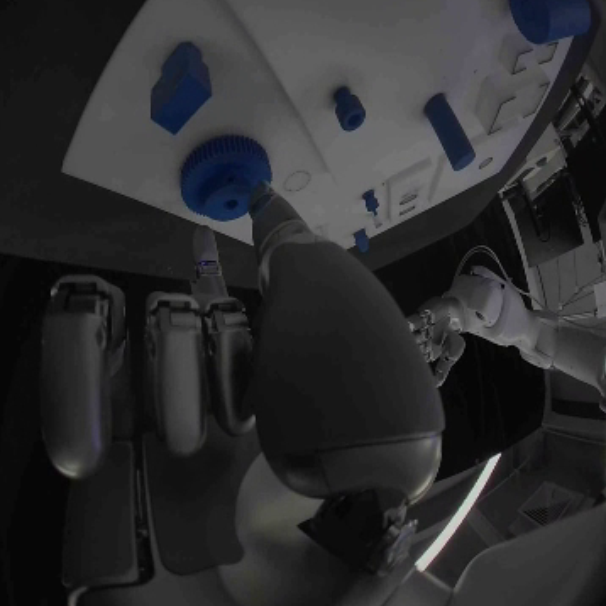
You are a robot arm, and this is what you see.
* **greater camera distance (the point at <165, 264>, the point at <241, 88>):** the point at <165, 264>
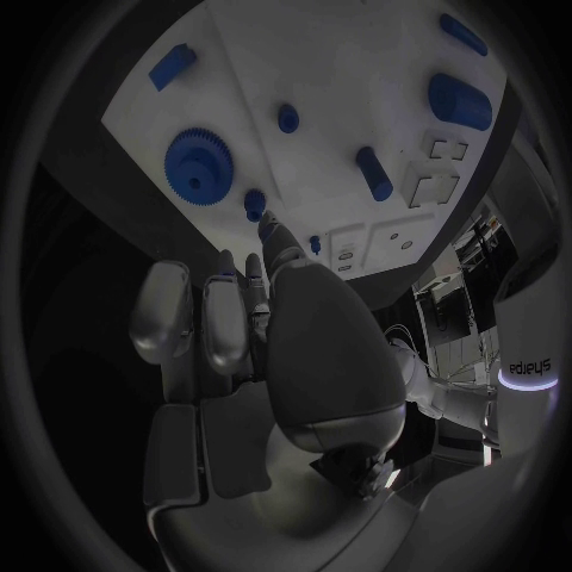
* **greater camera distance (the blue gear at <197, 165>, the point at <374, 265>):** the point at <374, 265>
